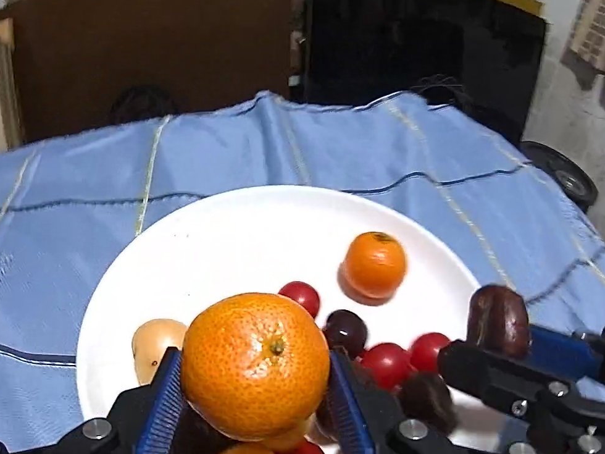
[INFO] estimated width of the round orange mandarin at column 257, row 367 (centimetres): 4.3
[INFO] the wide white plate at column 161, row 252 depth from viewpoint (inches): 10.1
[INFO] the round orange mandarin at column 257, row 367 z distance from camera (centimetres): 9.8
